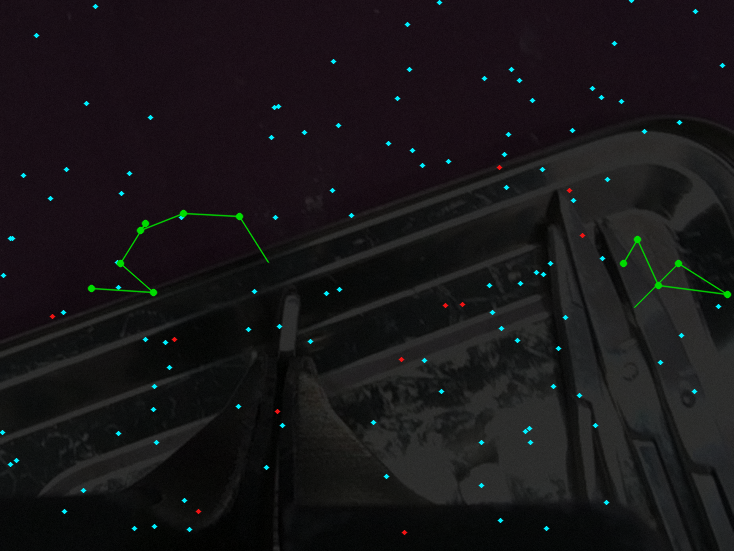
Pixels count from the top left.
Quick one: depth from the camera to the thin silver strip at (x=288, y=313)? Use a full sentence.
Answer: The estimated depth of the thin silver strip at (x=288, y=313) from the camera is 5.8 inches.
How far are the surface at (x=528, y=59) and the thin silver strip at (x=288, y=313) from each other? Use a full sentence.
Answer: The Euclidean distance from the surface at (x=528, y=59) to the thin silver strip at (x=288, y=313) measures 3.5 inches.
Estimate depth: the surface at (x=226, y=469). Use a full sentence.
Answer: By my estimate, the surface at (x=226, y=469) is 3.2 inches from the camera.
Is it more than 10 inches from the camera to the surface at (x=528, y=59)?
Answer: no
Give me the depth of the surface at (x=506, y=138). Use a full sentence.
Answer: The surface at (x=506, y=138) appears at a camera distance of 6.2 inches.
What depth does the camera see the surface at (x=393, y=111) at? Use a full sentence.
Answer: The surface at (x=393, y=111) has a depth from the camera of 6.1 inches.
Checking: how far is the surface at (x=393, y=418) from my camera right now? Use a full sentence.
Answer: The distance between the lens and the surface at (x=393, y=418) is 6.1 inches.
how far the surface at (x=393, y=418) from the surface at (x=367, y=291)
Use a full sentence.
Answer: The Euclidean distance from the surface at (x=393, y=418) to the surface at (x=367, y=291) measures 1.3 inches.
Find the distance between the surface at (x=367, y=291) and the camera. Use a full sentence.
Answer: Along the camera's viewing axis, the surface at (x=367, y=291) is 6.0 inches out.
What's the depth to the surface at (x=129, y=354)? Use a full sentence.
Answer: From where the picture was taken, the surface at (x=129, y=354) is about 5.7 inches away.
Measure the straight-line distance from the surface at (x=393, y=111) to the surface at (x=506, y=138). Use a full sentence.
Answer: The estimated distance from the surface at (x=506, y=138) to the surface at (x=393, y=111) is 1.2 inches.
